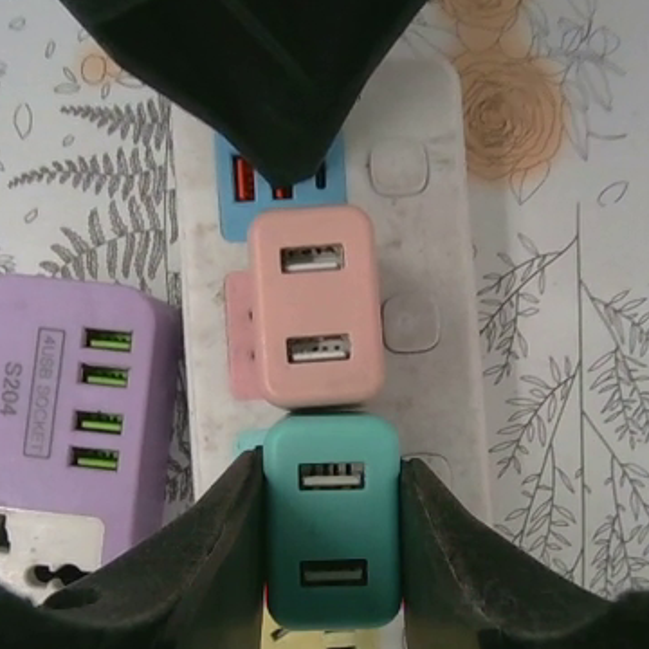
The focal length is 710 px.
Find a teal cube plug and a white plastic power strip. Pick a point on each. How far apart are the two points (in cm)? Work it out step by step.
Teal cube plug: pixel (330, 464), depth ≈ 13.2 cm
White plastic power strip: pixel (402, 136), depth ≈ 18.8 cm
Offset across the image ≈ 8.3 cm
Depth offset = 18.8 − 13.2 = 5.6 cm
Total distance = √(offset across the image² + depth offset²) = √(8.3² + 5.6²) = 10.0 cm
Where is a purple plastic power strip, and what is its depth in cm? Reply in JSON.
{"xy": [42, 339], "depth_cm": 18.5}
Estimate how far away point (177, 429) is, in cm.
21.4
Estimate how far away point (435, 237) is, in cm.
18.7
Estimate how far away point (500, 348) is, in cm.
21.7
